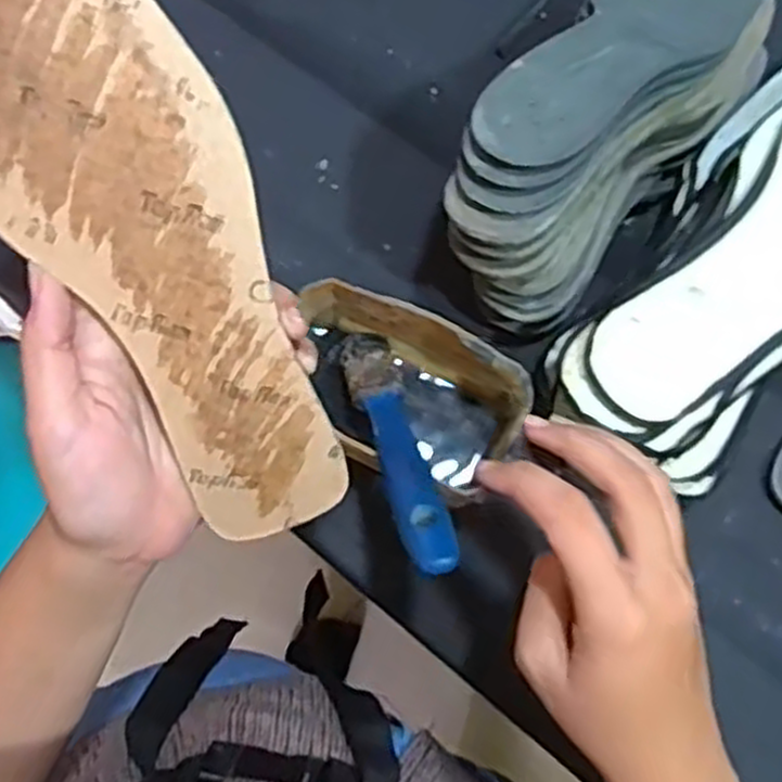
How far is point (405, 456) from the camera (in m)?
0.390
